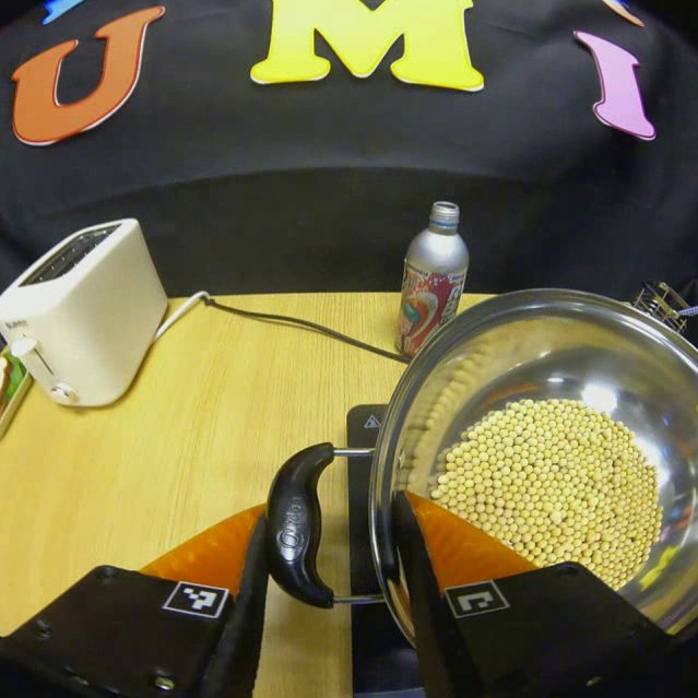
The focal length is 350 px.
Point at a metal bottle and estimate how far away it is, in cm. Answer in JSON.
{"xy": [433, 274], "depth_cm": 29.8}
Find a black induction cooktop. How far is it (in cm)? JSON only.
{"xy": [363, 433], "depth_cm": 28.9}
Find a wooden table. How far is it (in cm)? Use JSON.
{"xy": [142, 460], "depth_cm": 27.9}
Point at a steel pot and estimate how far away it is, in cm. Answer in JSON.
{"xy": [612, 351], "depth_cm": 20.8}
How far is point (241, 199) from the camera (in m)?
0.462
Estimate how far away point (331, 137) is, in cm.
41.0
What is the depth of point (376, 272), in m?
0.578
